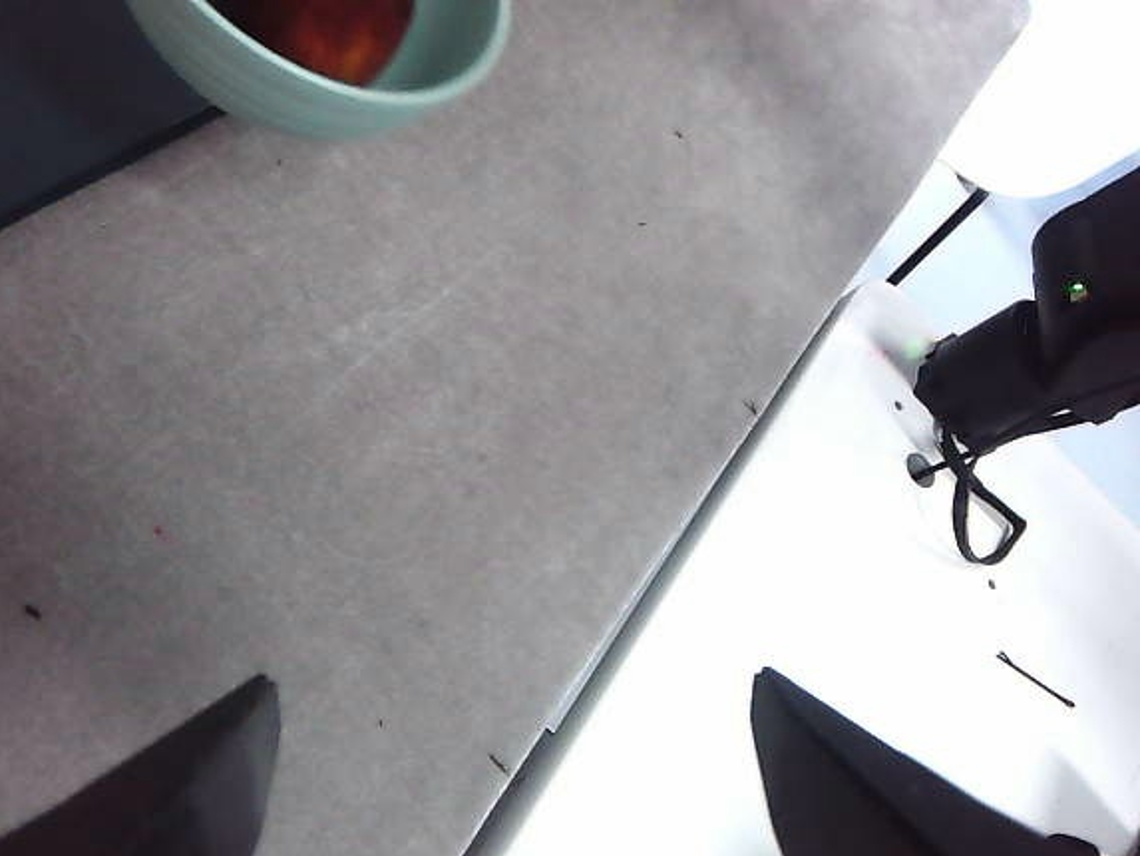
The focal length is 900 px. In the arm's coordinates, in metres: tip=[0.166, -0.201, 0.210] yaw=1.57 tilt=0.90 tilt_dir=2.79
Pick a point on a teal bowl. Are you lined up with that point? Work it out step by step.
Teal bowl: pixel (289, 88)
Spot straight below the gripper: (276, 830)
Offset right in the image ~ -0.037 m
Offset up in the image ~ 0.200 m
Image right, in the arm's axes = (cos(yaw), sin(yaw)) = (cos(1.57), sin(1.57)) = (0.001, 1.000)
Image up, in the arm's axes = (-sin(yaw), cos(yaw)) = (-1.000, 0.001)
Move = offset right * image right + offset up * image up = -0.037 * (0.001, 1.000) + 0.200 * (-1.000, 0.001) = (-0.200, -0.037) m
New position = tip + move = (0.166, -0.201) + (-0.200, -0.037) = (-0.034, -0.238) m
Length of the move = sqrt((-0.200)**2 + (-0.037)**2) = 0.203 m
Lined up (within 0.02 m)? 0.203 >= 0.02, so no
